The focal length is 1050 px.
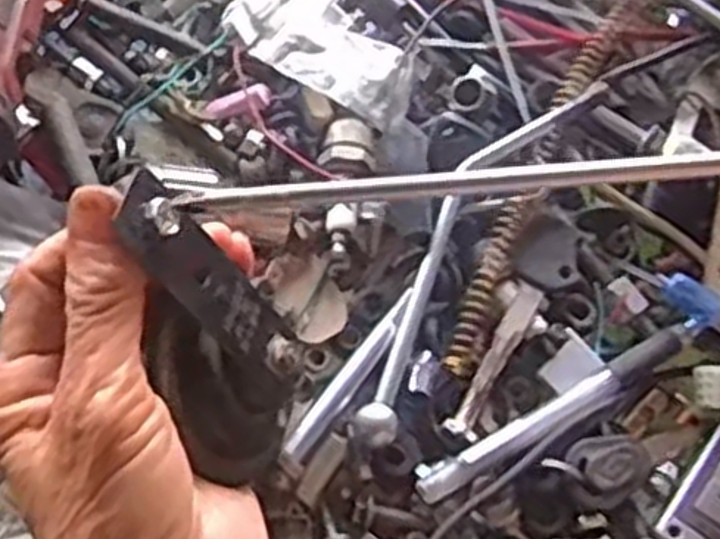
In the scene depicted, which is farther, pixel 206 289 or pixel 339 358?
pixel 339 358

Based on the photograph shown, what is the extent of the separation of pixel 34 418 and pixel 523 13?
0.263 meters

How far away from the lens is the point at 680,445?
38.8cm

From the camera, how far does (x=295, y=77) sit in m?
0.410

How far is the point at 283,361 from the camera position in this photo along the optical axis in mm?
311

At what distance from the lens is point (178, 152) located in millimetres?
408

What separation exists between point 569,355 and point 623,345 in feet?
0.091

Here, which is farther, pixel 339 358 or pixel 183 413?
pixel 339 358

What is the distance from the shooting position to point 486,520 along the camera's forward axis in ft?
1.203

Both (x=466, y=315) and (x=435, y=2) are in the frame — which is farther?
(x=435, y=2)

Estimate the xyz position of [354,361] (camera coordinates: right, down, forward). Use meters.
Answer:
(-0.002, 0.033, 0.376)

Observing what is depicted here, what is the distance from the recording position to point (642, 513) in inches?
15.17

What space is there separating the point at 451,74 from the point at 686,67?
0.099m

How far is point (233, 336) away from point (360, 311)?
0.339 ft

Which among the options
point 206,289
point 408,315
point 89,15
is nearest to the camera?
point 206,289

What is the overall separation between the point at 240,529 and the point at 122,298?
3.00 inches

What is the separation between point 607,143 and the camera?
1.393 ft

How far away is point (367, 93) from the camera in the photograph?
1.353 feet

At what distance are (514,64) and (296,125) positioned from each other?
9.5 cm

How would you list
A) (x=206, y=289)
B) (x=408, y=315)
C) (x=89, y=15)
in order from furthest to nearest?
(x=89, y=15), (x=408, y=315), (x=206, y=289)

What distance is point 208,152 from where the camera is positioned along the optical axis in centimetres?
40.6

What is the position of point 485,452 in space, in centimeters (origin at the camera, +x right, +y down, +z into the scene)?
(4.2, 6.2, 36.3)

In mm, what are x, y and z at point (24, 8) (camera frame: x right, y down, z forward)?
(-121, -94, 367)
